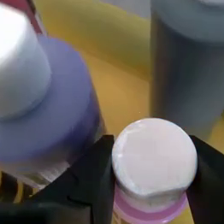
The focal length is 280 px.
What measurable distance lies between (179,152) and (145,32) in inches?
5.38

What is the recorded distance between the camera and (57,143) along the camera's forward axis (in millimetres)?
85

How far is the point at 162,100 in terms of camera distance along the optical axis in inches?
6.08

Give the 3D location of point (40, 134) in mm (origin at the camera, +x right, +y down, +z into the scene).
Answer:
(-21, 7, 84)

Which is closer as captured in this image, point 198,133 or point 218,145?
point 198,133

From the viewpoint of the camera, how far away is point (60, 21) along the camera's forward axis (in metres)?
0.26

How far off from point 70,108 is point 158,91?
2.97 inches

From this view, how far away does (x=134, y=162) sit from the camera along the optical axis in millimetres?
85

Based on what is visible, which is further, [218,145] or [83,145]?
[218,145]

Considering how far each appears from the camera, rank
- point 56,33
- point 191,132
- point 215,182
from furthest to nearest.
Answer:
point 56,33
point 191,132
point 215,182

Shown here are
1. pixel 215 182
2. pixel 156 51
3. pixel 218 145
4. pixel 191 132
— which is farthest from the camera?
pixel 218 145

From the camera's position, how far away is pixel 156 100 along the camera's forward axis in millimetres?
166

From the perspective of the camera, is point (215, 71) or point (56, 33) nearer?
point (215, 71)

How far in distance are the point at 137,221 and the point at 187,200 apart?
1.9 cm

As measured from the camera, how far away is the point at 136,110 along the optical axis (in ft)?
0.77

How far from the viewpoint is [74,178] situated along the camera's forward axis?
0.233 ft

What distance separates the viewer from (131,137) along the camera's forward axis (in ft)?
0.29

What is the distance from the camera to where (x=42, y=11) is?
0.26 metres

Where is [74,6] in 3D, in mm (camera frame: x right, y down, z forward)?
(-30, -86, 224)

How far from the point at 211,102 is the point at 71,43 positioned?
0.581 feet

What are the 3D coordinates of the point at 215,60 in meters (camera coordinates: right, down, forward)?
(0.040, -0.020, 0.105)

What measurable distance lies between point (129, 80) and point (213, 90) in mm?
129

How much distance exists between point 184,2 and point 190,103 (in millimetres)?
56
